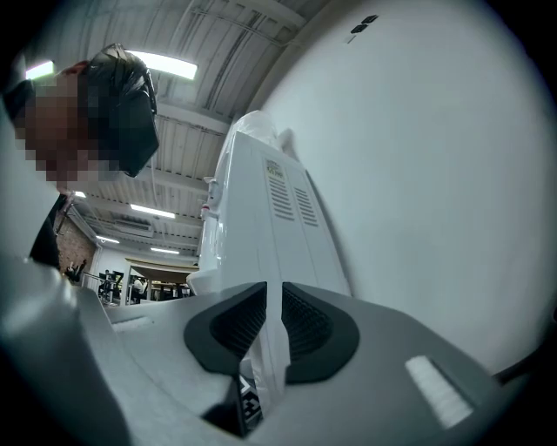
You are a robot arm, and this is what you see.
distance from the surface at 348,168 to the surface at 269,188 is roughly 249 millimetres
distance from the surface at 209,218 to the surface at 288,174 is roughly 302 millimetres
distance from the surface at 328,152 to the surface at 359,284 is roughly 412 millimetres
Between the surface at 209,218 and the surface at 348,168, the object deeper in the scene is the surface at 209,218.
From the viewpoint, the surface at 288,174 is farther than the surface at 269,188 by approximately 88 millimetres.
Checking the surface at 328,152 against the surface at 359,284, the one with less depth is the surface at 359,284.
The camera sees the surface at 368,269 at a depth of 249 millimetres.
